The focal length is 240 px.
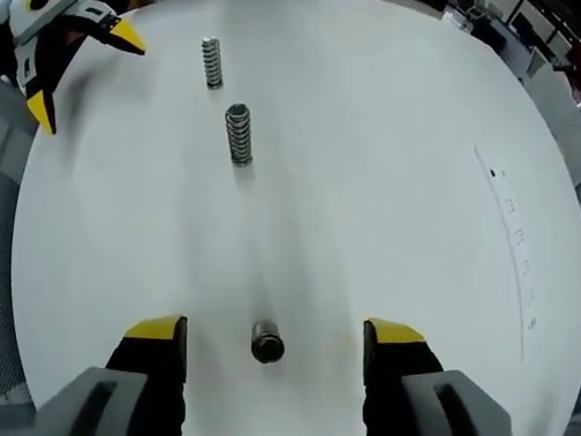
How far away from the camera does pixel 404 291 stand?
0.172m

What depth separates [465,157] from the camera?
23.2cm

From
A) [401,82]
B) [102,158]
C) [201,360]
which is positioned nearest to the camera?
[201,360]

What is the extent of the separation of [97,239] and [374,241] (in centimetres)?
22.0

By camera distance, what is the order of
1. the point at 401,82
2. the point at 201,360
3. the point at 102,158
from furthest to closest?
the point at 401,82, the point at 102,158, the point at 201,360

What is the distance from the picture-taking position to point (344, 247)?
0.176 meters

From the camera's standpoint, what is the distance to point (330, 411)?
13.5cm

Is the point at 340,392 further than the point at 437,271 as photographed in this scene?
No

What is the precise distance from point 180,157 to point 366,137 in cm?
16.6

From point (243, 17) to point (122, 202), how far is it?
31.2cm

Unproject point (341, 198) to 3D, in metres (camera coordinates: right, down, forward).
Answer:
(0.040, -0.015, 0.189)

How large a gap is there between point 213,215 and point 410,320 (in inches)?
6.81

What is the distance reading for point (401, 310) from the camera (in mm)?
167

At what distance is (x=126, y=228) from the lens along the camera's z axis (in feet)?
0.515

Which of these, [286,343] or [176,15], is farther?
[176,15]

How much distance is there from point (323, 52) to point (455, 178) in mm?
215

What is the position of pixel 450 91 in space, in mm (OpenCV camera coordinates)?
(248, -189, 277)

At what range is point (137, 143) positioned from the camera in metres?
0.181

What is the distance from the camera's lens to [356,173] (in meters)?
0.198

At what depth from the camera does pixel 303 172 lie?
19.2cm

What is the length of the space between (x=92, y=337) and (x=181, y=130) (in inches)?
7.51

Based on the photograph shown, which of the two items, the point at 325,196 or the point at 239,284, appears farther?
the point at 325,196

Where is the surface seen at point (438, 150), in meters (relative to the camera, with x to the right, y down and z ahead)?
(0.164, -0.073, 0.226)
